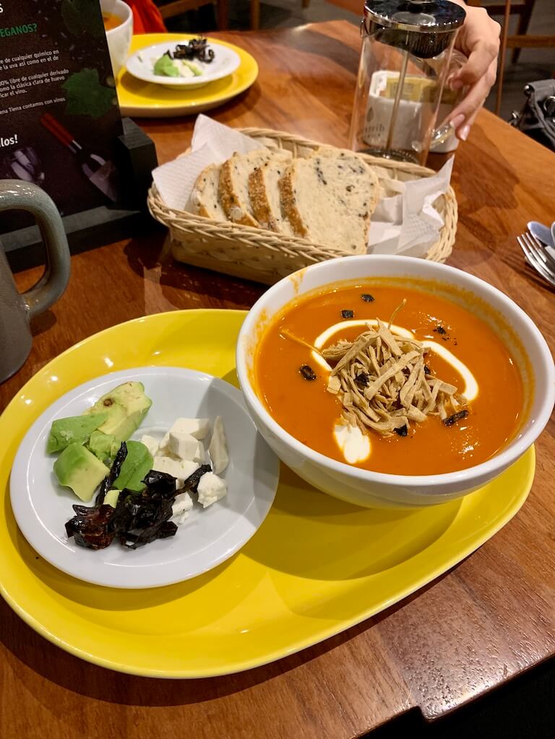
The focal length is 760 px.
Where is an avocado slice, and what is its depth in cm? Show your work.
Pixel: (122, 409)
Edges: (102, 431), (144, 386)
Size in the image = √((144 − 102)² + (431 − 386)²) = 62 px
True size ≈ 3.7 cm
Distance from the camera = focal length × true size ÷ size in the image = 760 × 3.7 ÷ 62 = 45.4 cm
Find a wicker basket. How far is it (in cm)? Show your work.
Pixel: (268, 244)
Edges: (173, 242), (454, 199)
Size in the image = √((454 − 173)² + (242 − 199)²) = 284 px
True size ≈ 21.2 cm
Distance from the camera = focal length × true size ÷ size in the image = 760 × 21.2 ÷ 284 = 56.7 cm
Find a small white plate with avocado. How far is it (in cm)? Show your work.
Pixel: (98, 455)
Edges: (9, 486), (278, 462)
Size in the image = √((278 − 9)² + (486 − 462)²) = 270 px
True size ≈ 15.5 cm
Distance from the camera = focal length × true size ÷ size in the image = 760 × 15.5 ÷ 270 = 43.6 cm
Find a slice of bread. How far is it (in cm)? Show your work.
Pixel: (331, 198)
Edges: (304, 159), (365, 252)
Size in the image = √((365 − 304)² + (252 − 159)²) = 111 px
True size ≈ 9.1 cm
Distance from the camera = focal length × true size ÷ size in the image = 760 × 9.1 ÷ 111 = 62.3 cm
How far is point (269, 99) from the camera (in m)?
0.815
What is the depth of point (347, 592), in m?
0.414
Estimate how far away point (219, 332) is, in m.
0.533
